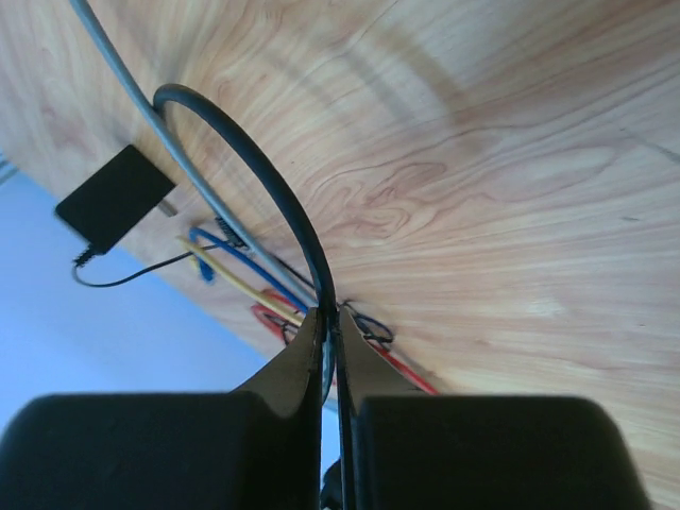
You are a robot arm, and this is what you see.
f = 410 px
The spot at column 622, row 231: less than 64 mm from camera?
Nope

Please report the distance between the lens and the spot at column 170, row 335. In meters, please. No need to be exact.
0.84 m or so.

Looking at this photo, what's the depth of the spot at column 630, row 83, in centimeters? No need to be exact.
About 9 cm from the camera.

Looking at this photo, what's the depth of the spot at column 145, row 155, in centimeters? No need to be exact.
Somewhere near 31 cm.

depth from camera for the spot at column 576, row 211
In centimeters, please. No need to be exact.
About 13 cm.

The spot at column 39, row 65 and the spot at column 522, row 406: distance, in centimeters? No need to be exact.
Somewhere around 36 cm.

